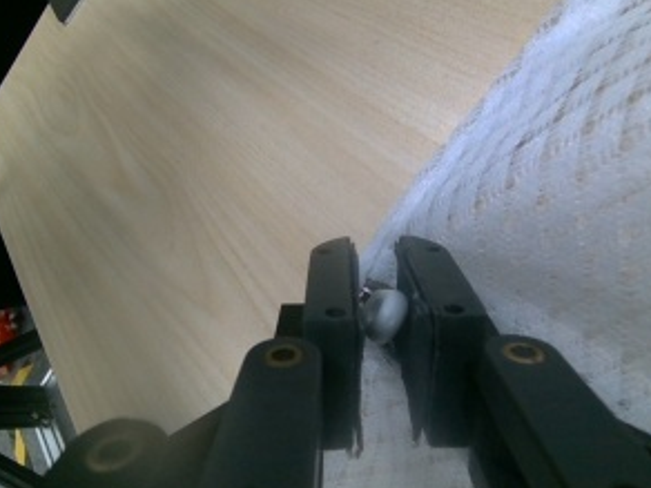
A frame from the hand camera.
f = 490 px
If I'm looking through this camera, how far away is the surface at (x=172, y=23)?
~0.200 m
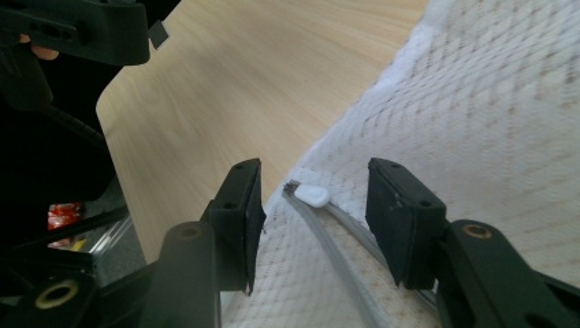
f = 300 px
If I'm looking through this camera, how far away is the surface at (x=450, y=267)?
~0.064 m
